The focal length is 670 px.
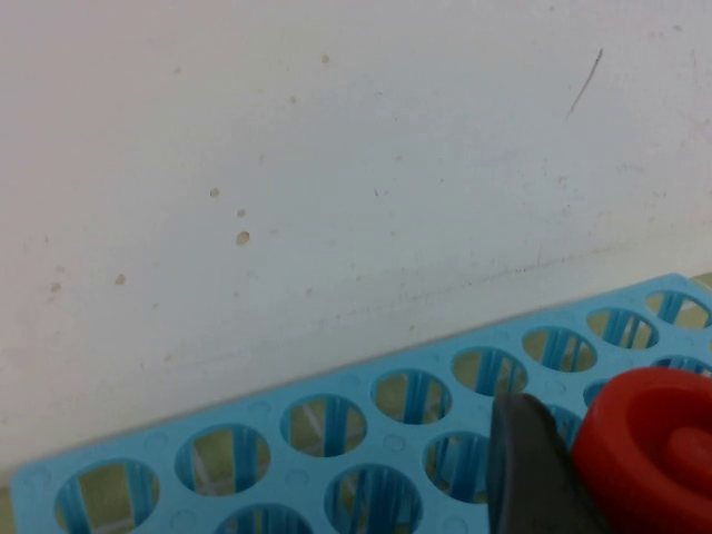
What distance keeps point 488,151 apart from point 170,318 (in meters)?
0.14

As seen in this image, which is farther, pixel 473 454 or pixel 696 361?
pixel 696 361

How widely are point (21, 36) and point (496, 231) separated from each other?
0.20 meters

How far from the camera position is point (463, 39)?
23.8 cm

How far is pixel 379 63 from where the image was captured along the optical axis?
0.23 meters

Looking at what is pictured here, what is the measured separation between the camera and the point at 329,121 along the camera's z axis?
232 mm

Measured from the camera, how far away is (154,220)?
8.86 inches

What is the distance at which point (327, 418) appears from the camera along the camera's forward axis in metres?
0.24

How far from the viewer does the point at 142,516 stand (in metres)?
0.20

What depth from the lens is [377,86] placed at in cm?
23.3

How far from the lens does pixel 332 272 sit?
27.1 cm

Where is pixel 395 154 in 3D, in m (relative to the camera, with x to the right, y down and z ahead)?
(0.014, -0.044, 0.252)

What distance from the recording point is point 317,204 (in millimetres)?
249

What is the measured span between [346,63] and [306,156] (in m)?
0.03

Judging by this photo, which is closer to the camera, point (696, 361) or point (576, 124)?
point (696, 361)

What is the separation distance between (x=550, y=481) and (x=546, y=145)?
22.2 centimetres

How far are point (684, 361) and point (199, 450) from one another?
18.0 centimetres

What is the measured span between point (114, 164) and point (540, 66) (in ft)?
0.52

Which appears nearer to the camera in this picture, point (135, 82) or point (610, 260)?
point (135, 82)

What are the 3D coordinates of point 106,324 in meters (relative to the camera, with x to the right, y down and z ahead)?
(-0.089, 0.018, 0.240)

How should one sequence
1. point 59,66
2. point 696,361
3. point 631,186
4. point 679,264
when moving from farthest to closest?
point 679,264, point 631,186, point 696,361, point 59,66

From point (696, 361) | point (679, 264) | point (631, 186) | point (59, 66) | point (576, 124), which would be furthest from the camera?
point (679, 264)

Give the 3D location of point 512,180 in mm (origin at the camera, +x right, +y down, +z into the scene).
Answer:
(65, -39, 287)
